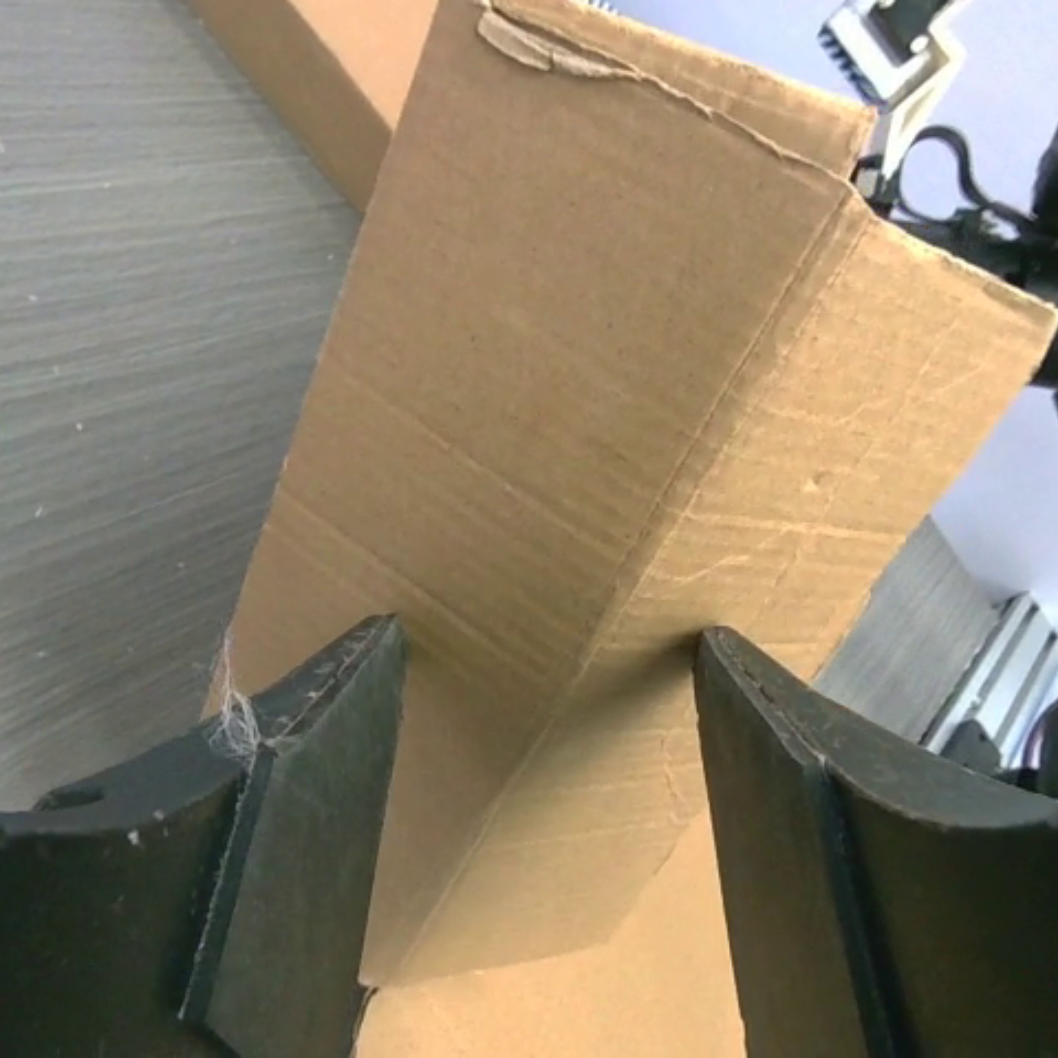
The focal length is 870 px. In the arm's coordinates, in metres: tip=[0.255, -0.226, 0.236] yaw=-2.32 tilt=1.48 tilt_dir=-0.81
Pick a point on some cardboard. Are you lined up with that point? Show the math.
Cardboard: at (644, 395)
Going straight down, the gripper lands at: (541, 631)
Gap right in the picture: about -0.009 m (measured in the arm's xy plane; from this camera angle, the point appears right of the landing spot)
Gap up in the picture: about 0.019 m
Picture right, in the arm's axes = (cos(yaw), sin(yaw)) = (cos(-2.32), sin(-2.32)) = (-0.681, -0.732)
Picture up, in the arm's axes = (-sin(yaw), cos(yaw)) = (0.732, -0.681)
Move = gap right * picture right + gap up * picture up = -0.009 * (-0.681, -0.732) + 0.019 * (0.732, -0.681) = (0.020, -0.006) m
New position = tip + move = (0.255, -0.226) + (0.020, -0.006) = (0.275, -0.232) m
Distance to move = sqrt(0.020^2 + (-0.006)^2) = 0.021 m
Lined up (within 0.02 m)? 0.021 >= 0.02, so no
